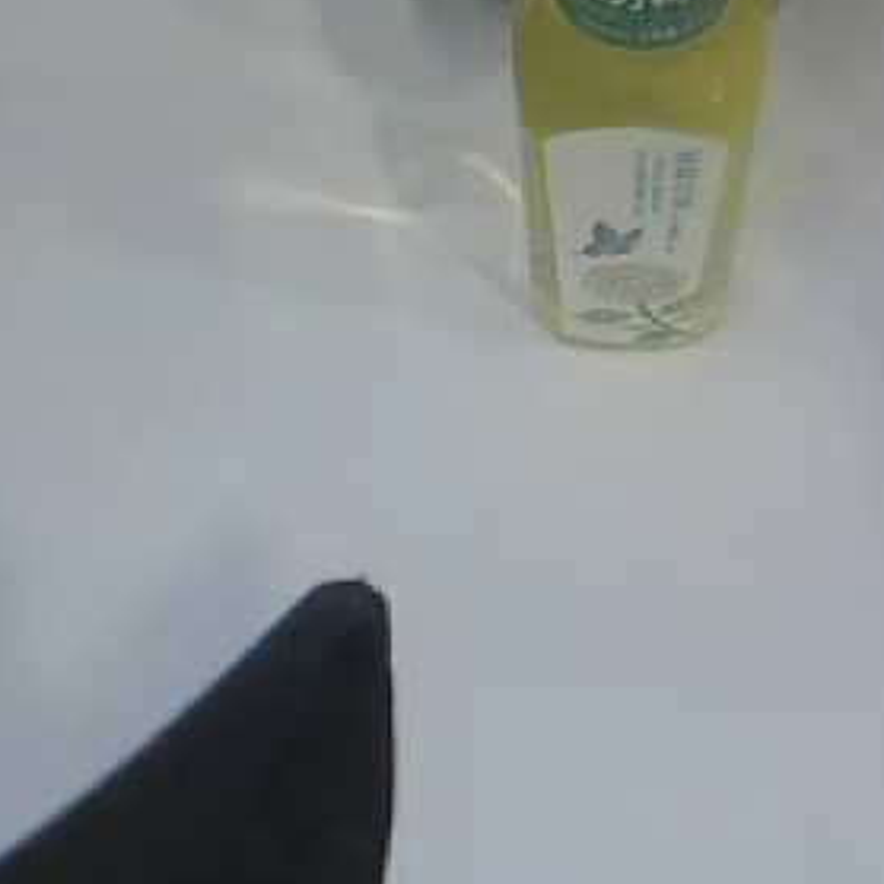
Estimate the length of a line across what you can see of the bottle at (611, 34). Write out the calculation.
True size ≈ 5.9 cm
Opposite edges: (513, 34), (767, 34)
Apparent size = 767 - 513 = 254 px
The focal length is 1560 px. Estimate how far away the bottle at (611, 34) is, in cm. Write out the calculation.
Depth = focal length * true size / apparent size = 1560 * 5.9 / 254 = 36.2 cm
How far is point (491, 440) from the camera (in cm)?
45.8
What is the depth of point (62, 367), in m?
0.462
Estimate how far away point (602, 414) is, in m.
0.463
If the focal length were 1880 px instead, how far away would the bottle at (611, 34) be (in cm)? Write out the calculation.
Depth = focal length * true size / apparent size = 1880 * 5.9 / 254 = 43.7 cm
